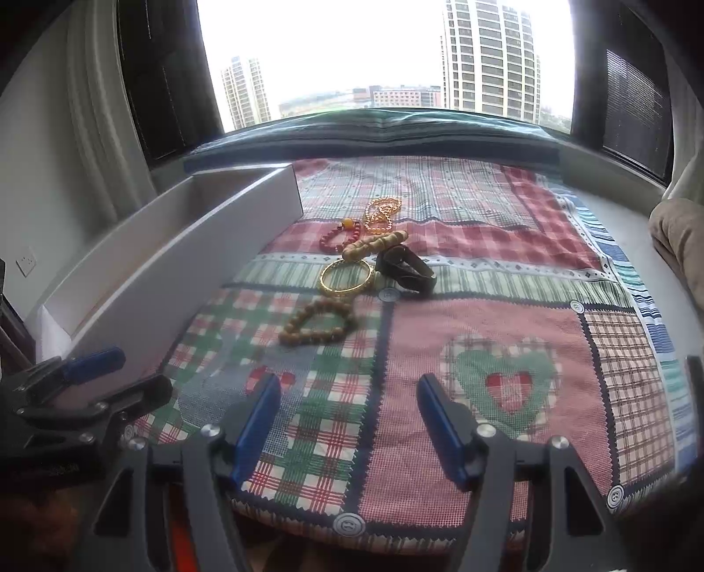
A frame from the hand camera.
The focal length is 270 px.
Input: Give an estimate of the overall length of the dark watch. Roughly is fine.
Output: ~7 centimetres
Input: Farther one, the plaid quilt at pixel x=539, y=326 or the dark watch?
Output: the dark watch
